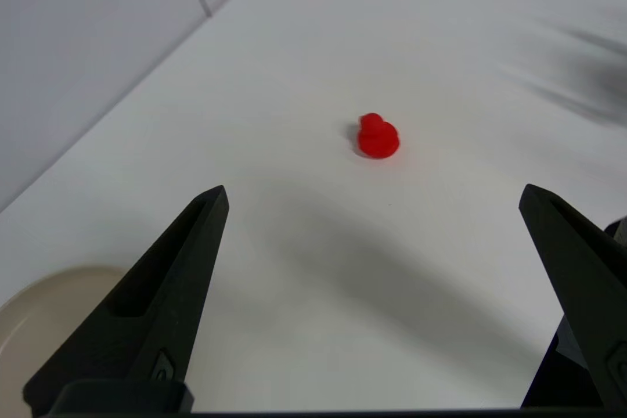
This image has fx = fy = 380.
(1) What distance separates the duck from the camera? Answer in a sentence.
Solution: Relative to the camera, the duck sits at a depth of 0.407 m.
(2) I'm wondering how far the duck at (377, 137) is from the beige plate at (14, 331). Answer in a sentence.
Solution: The 3D distance between the beige plate and the duck comes to 0.417 m.
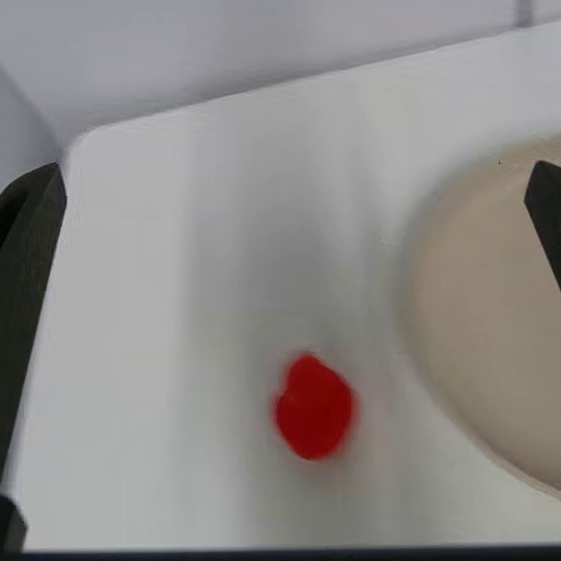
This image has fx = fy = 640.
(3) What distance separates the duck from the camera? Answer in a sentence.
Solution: Relative to the camera, the duck sits at a depth of 0.337 m.
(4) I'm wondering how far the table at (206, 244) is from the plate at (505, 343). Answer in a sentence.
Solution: The 3D distance between the plate and the table comes to 0.204 m.
